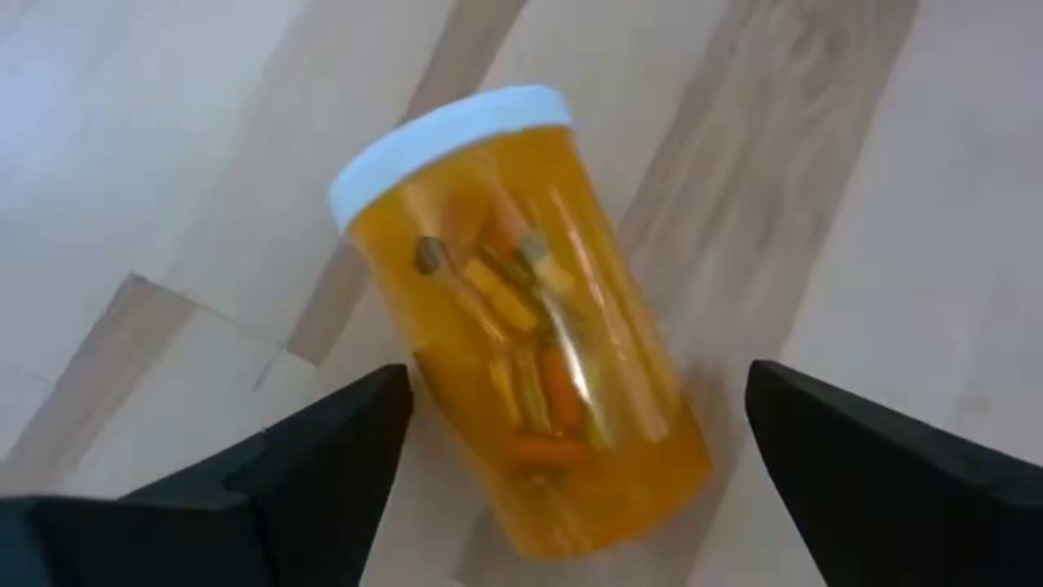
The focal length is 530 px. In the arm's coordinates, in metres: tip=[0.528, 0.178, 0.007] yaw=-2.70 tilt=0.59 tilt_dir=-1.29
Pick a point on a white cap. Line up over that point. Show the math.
White cap: pixel (515, 108)
Going straight down, the gripper lands at: (579, 386)
Gap right in the image ~ -0.017 m
Gap up in the image ~ 0.044 m
Image right, in the arm's axes = (cos(yaw), sin(yaw)) = (cos(-2.70), sin(-2.70)) = (-0.904, -0.427)
Image up, in the arm's axes = (-sin(yaw), cos(yaw)) = (0.427, -0.904)
Move = gap right * image right + gap up * image up = -0.017 * (-0.904, -0.427) + 0.044 * (0.427, -0.904) = (0.034, -0.033) m
New position = tip + move = (0.528, 0.178) + (0.034, -0.033) = (0.562, 0.145) m
Length of the move = sqrt(0.034**2 + (-0.033)**2) = 0.047 m
Already lined up (within 0.02 m)? 0.047 >= 0.02, so no
